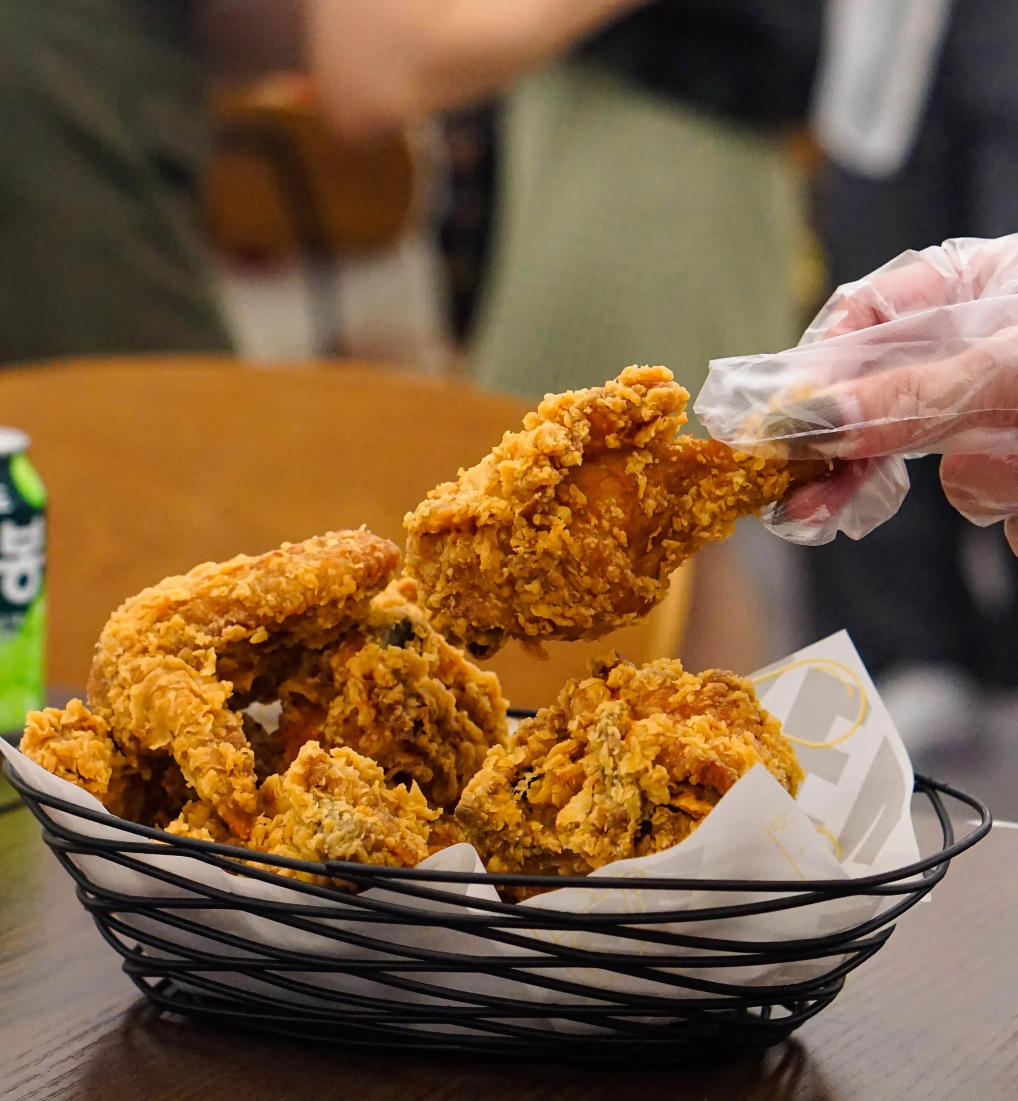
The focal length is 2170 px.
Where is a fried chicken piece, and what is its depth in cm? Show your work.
Pixel: (579, 515)
Opposite edges: (424, 595), (823, 466)
Apparent size = √((823 - 424)² + (595 - 466)²) = 419 px
Real size ≈ 12.0 cm
Depth = focal length × real size / apparent size = 2170 × 12.0 / 419 = 62.1 cm
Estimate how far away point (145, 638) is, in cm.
64.5
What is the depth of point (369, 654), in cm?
65.7
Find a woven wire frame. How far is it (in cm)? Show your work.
Pixel: (429, 972)
Opposite edges: (99, 926), (865, 959)
Apparent size = √((865 - 99)² + (959 - 926)²) = 767 px
Real size ≈ 20.6 cm
Depth = focal length × real size / apparent size = 2170 × 20.6 / 767 = 58.3 cm
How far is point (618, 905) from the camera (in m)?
0.57
